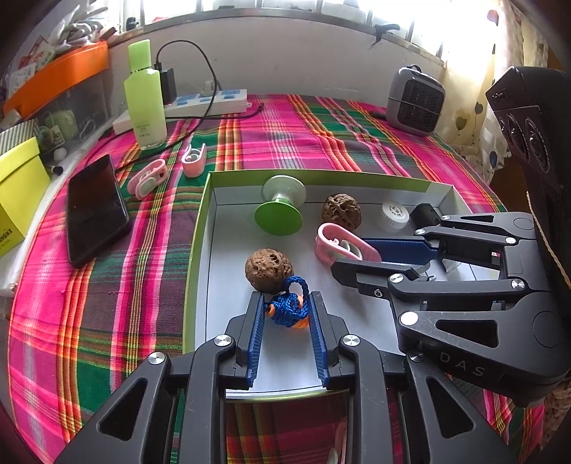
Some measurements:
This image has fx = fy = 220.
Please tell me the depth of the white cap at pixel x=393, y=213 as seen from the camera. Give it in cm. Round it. Roughly 17 cm.
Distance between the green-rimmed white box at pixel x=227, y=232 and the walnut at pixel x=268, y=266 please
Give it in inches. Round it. My estimate is 2 in.
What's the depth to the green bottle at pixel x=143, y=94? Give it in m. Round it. It's about 0.18 m away.
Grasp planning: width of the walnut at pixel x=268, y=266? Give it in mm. Something like 24 mm.
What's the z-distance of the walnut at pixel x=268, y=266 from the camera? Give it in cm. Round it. 12 cm, roughly.
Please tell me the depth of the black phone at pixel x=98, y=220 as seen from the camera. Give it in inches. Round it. About 6 in.
